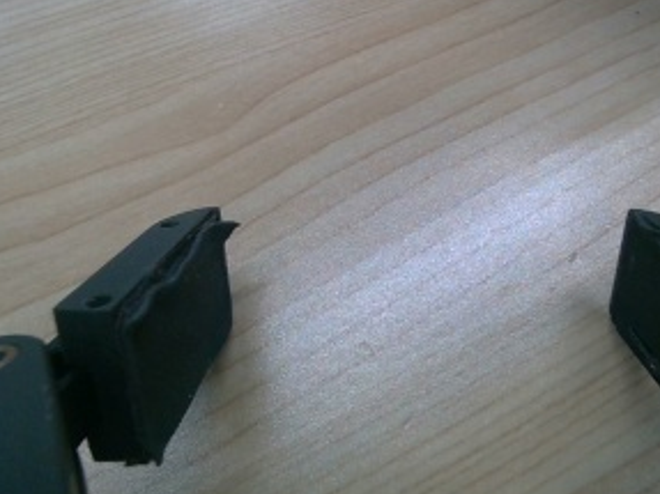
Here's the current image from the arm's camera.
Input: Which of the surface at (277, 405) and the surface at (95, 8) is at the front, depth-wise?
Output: The surface at (277, 405) is the nearer one.
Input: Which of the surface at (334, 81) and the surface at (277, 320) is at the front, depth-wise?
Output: The surface at (277, 320) is the nearer one.
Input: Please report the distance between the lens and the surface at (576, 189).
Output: The depth is 11.3cm.
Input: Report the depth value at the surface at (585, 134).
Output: Around 11.9cm.
